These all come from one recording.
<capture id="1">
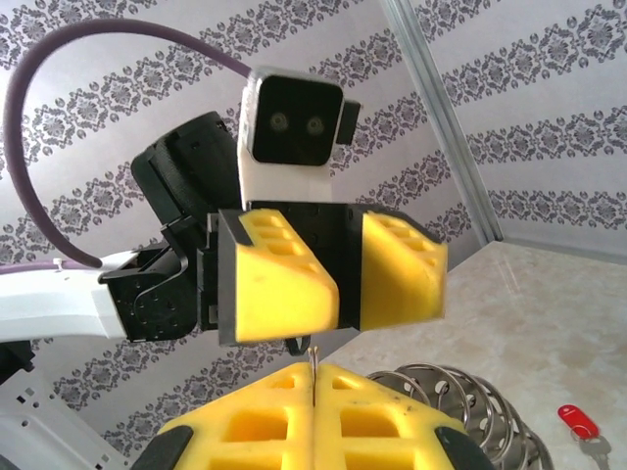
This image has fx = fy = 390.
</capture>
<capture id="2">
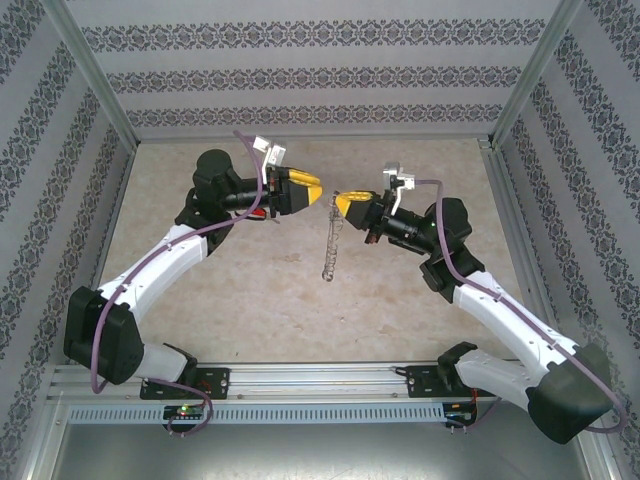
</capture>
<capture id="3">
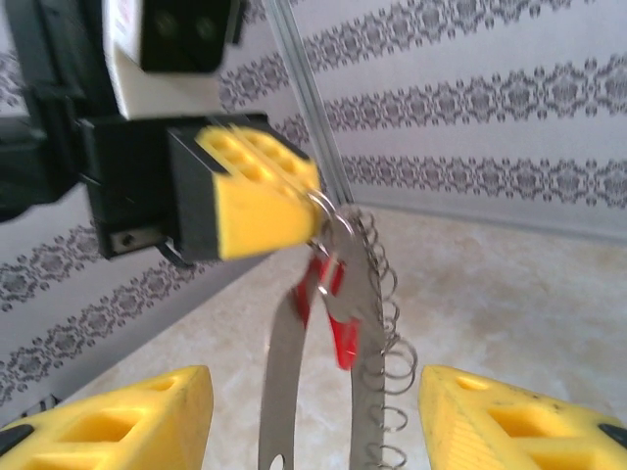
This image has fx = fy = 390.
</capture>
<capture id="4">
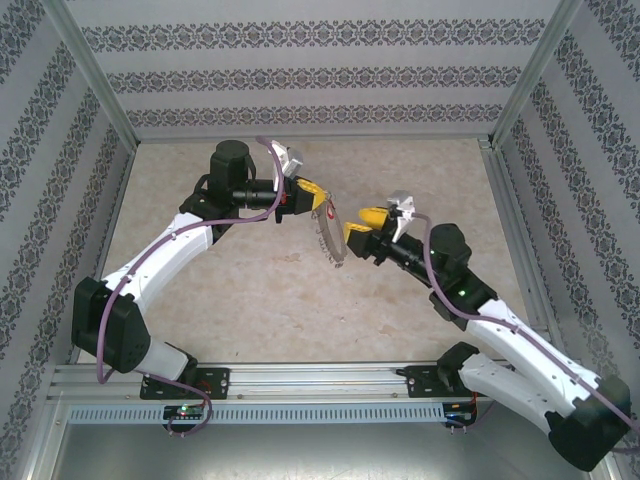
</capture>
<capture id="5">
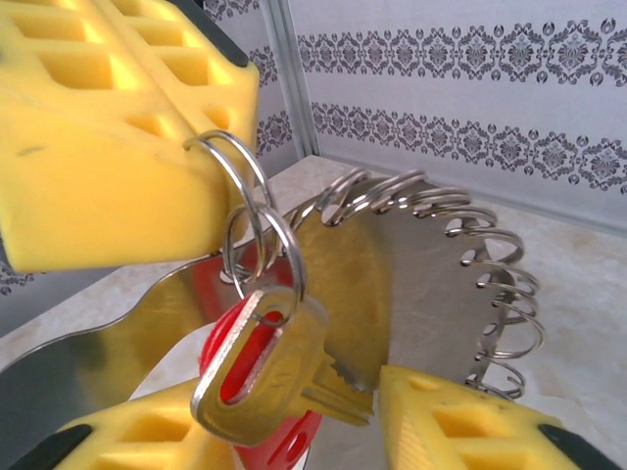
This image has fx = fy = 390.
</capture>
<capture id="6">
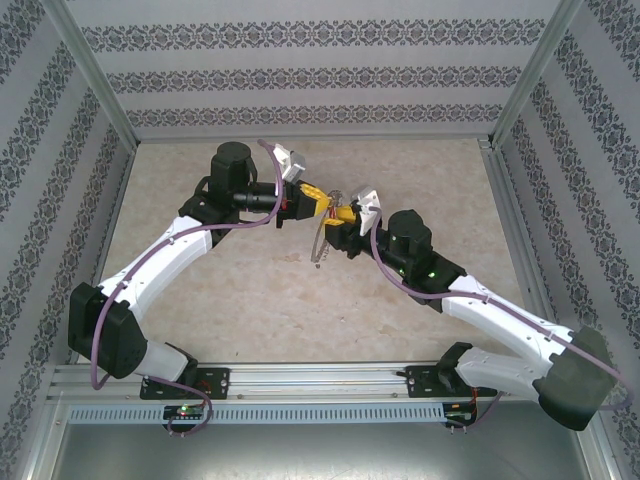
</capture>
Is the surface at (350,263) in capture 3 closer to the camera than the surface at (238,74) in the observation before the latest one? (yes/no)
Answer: no
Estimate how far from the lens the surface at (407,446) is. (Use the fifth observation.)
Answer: about 0.068 m
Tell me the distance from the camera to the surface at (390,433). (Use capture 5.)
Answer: about 0.082 m
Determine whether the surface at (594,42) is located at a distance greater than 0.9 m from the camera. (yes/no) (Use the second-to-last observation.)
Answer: no
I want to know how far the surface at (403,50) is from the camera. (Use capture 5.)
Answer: about 0.611 m
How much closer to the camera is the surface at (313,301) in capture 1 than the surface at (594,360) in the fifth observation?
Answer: 0.242 m
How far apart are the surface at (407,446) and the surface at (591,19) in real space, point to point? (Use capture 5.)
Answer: about 0.537 m
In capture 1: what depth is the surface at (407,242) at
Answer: about 0.164 m
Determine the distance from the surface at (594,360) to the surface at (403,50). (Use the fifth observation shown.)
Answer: about 0.501 m
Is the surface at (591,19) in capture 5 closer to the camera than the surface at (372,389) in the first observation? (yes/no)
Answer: no
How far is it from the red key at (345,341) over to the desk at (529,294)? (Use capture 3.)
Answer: about 0.442 m
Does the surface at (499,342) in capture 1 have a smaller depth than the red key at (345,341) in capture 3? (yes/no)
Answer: no
